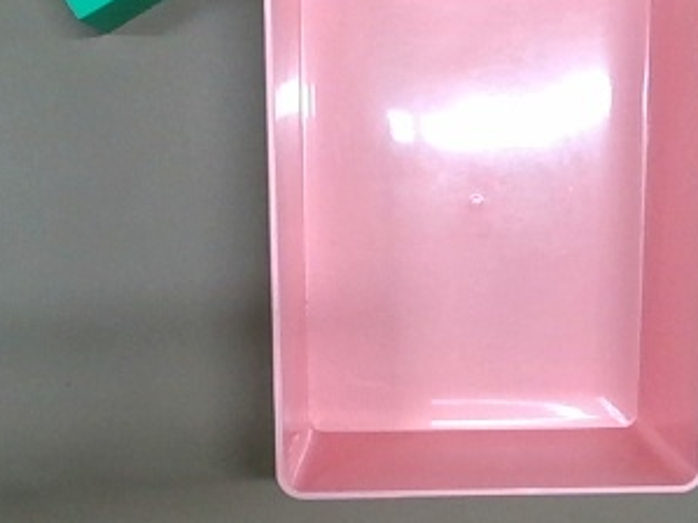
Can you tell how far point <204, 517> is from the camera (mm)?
Around 600 millimeters

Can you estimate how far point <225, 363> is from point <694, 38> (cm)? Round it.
Around 34 centimeters

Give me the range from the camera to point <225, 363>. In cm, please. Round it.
Around 59 centimeters

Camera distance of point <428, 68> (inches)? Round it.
Around 22 inches

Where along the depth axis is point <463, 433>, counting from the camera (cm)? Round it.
Around 58 centimeters

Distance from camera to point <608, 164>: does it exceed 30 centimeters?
Yes

